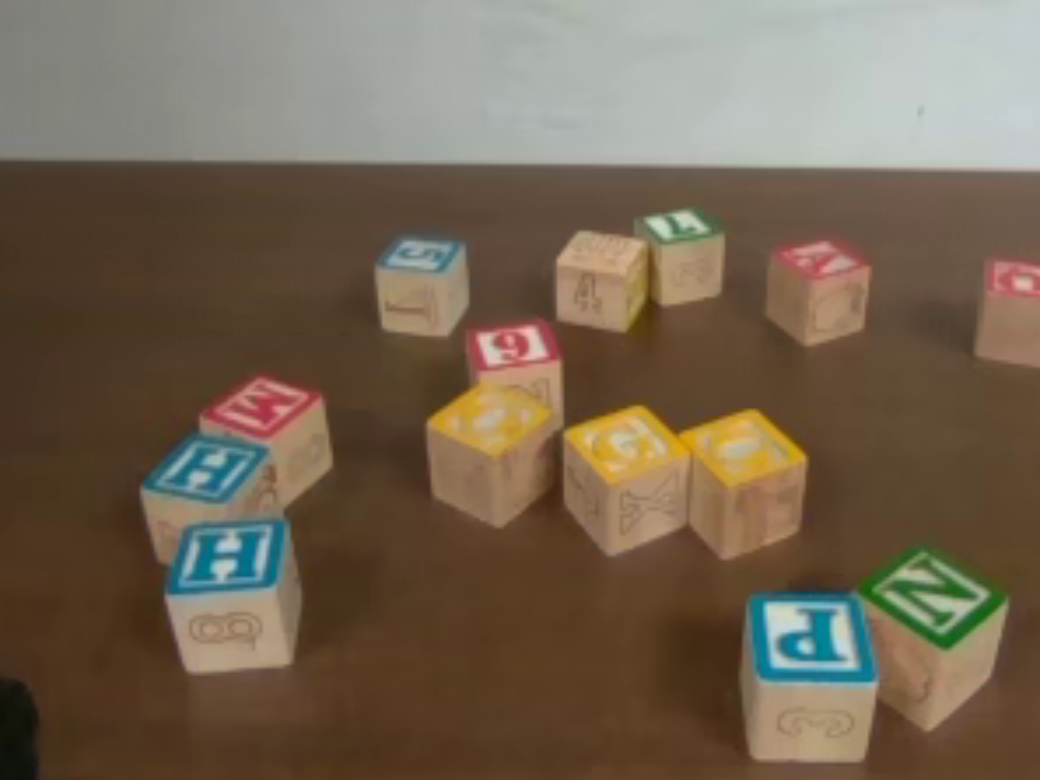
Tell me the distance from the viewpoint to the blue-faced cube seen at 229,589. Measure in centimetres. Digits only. 30.3
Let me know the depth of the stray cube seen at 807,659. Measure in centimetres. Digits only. 28.2
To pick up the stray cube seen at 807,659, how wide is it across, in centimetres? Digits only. 3.2
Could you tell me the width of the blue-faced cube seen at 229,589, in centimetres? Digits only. 3.4
